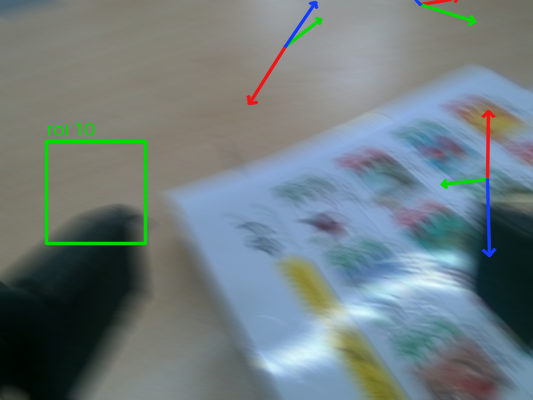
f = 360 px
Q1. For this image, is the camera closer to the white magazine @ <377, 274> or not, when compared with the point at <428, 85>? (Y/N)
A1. Y

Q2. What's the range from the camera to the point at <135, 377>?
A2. Roughly 0.137 m.

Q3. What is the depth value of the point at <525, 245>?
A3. 0.072 m from the camera.

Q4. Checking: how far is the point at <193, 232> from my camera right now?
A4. Its depth is about 0.144 m.

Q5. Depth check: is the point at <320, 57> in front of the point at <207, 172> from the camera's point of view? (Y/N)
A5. N

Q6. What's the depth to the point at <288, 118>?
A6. Estimated at 0.216 m.

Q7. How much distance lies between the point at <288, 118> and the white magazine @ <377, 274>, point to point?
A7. Straight line: 0.115 m.

